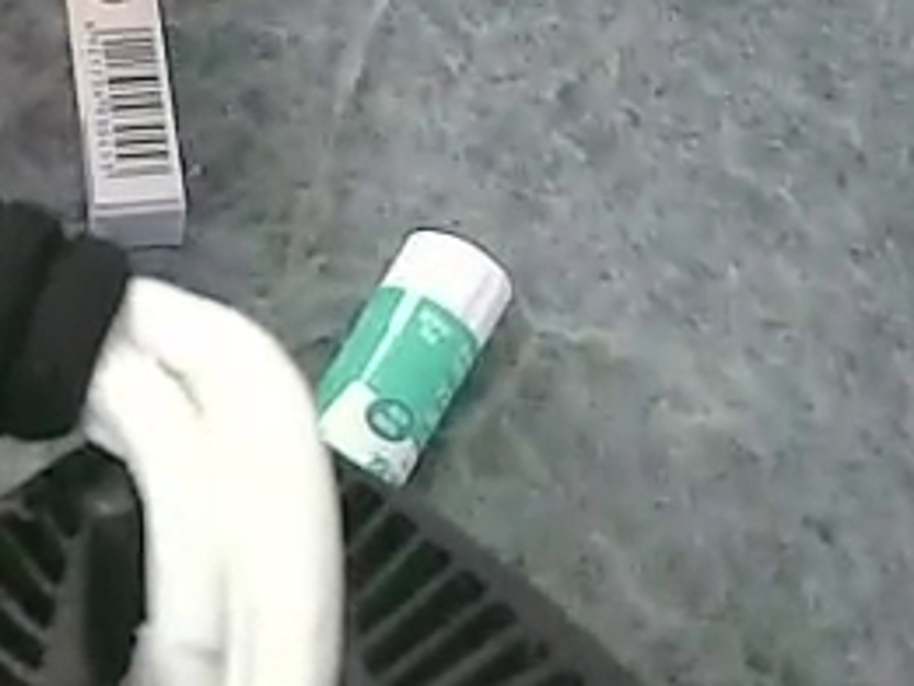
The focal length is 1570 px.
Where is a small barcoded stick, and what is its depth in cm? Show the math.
Position in the image: (117, 64)
Edges: (74, 81), (168, 71)
Size in the image = sqrt((168 - 74)^2 + (81 - 71)^2) = 95 px
True size ≈ 1.7 cm
Depth = focal length * true size / size in the image = 1570 * 1.7 / 95 = 28.1 cm
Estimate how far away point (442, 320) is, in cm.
26.6
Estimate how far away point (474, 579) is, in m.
0.11
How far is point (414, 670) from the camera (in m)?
0.10
